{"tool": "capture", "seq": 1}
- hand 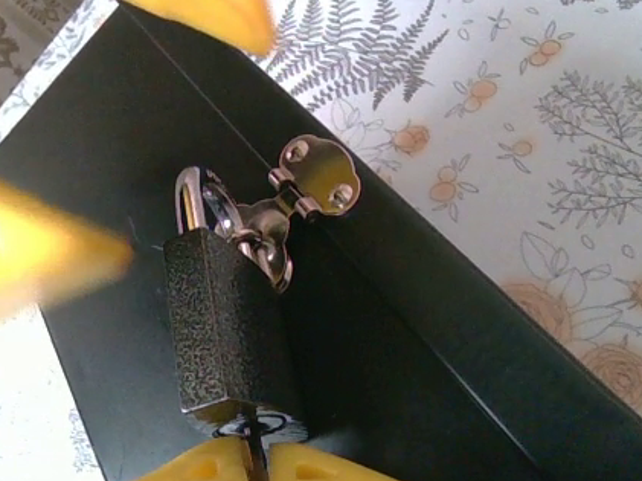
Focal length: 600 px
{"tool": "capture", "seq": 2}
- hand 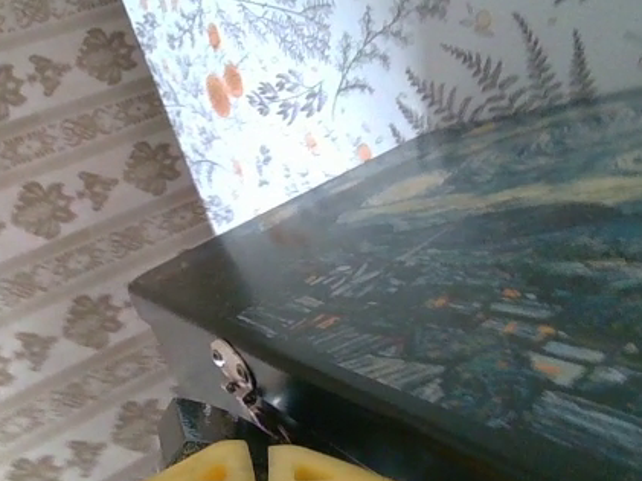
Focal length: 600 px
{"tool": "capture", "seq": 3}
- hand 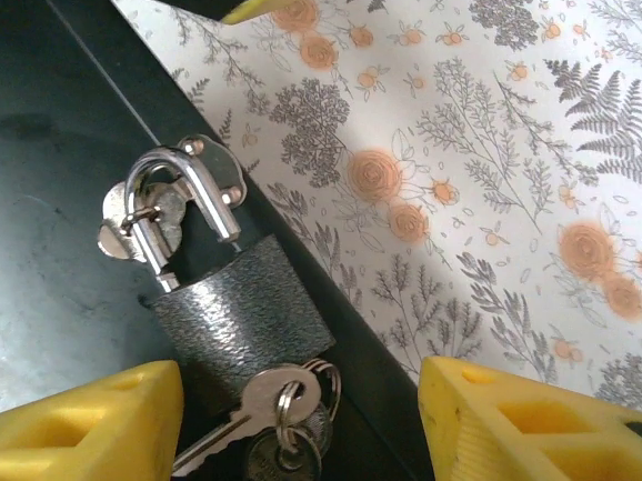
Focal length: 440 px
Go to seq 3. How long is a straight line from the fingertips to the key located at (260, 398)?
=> 1.5 centimeters
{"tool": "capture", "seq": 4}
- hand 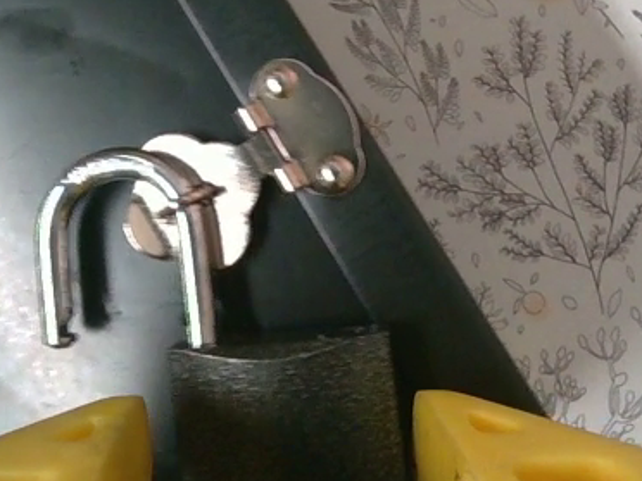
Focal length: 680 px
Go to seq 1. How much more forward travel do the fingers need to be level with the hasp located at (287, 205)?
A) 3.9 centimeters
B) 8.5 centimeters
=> A) 3.9 centimeters
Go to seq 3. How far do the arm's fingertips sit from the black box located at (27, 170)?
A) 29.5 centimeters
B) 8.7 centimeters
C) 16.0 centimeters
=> B) 8.7 centimeters
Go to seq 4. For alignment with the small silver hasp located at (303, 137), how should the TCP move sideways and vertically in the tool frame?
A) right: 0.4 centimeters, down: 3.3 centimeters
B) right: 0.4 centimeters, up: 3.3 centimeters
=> B) right: 0.4 centimeters, up: 3.3 centimeters
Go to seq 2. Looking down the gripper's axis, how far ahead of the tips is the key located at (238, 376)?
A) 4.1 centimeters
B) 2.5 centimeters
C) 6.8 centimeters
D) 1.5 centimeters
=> A) 4.1 centimeters
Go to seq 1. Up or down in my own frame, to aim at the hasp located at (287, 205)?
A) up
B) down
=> A) up
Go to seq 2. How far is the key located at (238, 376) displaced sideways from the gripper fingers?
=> left: 0.4 centimeters
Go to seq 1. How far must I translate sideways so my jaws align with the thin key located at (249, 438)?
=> left: 0.2 centimeters
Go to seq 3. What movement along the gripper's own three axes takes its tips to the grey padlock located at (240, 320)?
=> left: 1.4 centimeters, up: 0.6 centimeters, forward: 1.3 centimeters
